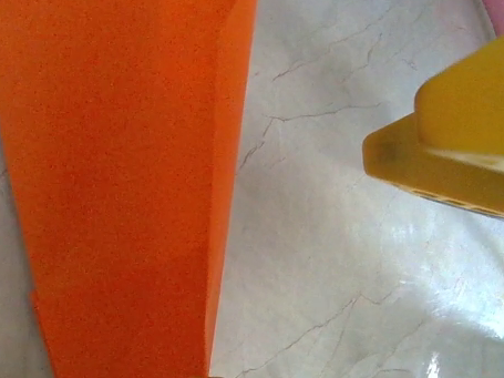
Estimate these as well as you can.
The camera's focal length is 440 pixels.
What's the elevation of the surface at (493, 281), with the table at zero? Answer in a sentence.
Its height is 0.0 inches.
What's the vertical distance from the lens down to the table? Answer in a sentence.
It's 4.1 inches up.
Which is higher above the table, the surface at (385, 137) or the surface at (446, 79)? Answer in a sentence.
It's the surface at (446, 79).
